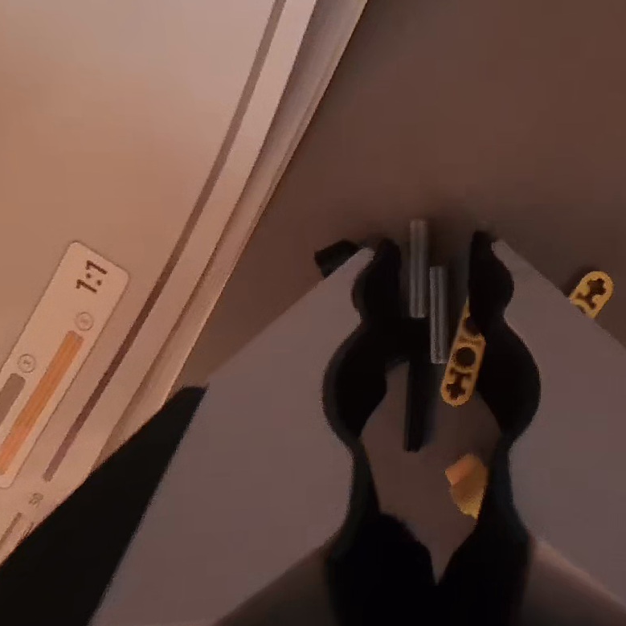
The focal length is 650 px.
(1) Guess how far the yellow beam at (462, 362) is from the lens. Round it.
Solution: I'd estimate 15 centimetres.
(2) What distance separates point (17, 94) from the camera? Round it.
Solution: Somewhere near 17 centimetres.
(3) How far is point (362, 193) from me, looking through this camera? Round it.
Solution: Close to 16 centimetres.
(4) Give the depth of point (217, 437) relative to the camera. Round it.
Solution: 9 centimetres.
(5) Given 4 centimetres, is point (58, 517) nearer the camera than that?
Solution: no
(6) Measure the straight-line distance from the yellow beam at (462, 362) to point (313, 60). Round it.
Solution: roughly 8 centimetres
